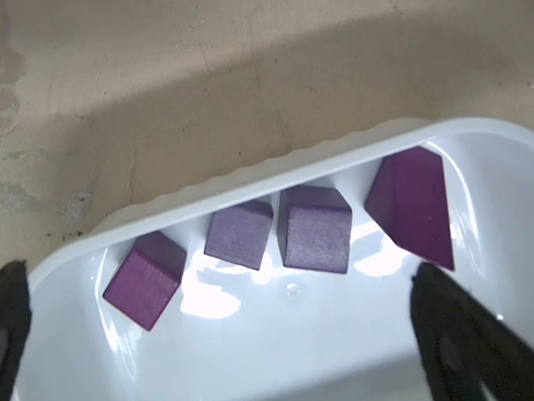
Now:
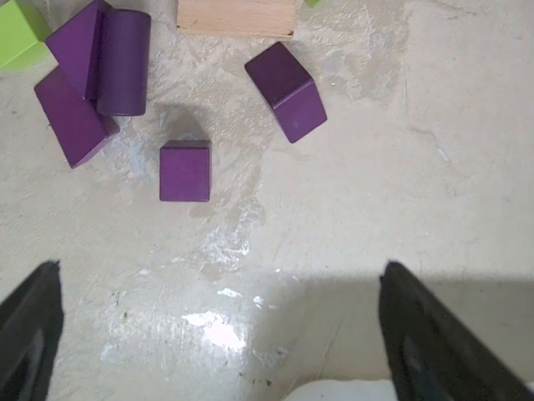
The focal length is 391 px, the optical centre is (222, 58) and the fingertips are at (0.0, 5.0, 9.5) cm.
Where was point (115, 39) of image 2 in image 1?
out of view
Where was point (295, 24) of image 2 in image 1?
out of view
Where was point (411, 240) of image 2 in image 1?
[188, 34]
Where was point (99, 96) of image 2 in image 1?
out of view
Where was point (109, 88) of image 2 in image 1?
out of view
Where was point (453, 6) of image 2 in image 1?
out of view
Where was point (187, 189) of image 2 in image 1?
out of view
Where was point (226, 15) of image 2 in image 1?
out of view
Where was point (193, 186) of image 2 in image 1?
out of view
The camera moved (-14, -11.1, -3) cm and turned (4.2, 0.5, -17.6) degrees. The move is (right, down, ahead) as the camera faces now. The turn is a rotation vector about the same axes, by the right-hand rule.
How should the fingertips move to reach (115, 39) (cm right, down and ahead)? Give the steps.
Same point in image 1: out of view, so can't triangulate
Estimated depth ≈ 23.1 cm
Right of the camera = (x - centre x) * depth / focal length = (115 - 222) * 23.1 / 391 = -6.3 cm
Down from the camera = (y - centre y) * depth / focal length = (39 - 58) * 23.1 / 391 = -1.1 cm
Offset = (right, down, depth) - fingertips = (-6.3, -1.1, 23.1) - (0.0, 5.0, 9.5) = (-6.3, -6.1, 13.6) cm
Between the fingers? no
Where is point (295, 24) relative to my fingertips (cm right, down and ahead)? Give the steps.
Same point in image 1: out of view, so can't triangulate
Estimated depth ≈ 24.4 cm
Right of the camera = (x - centre x) * depth / focal length = (295 - 222) * 24.4 / 391 = 4.6 cm
Down from the camera = (y - centre y) * depth / focal length = (24 - 58) * 24.4 / 391 = -2.1 cm
Offset = (right, down, depth) - fingertips = (4.6, -2.1, 24.4) - (0.0, 5.0, 9.5) = (4.6, -7.1, 14.9) cm
Between the fingers? no
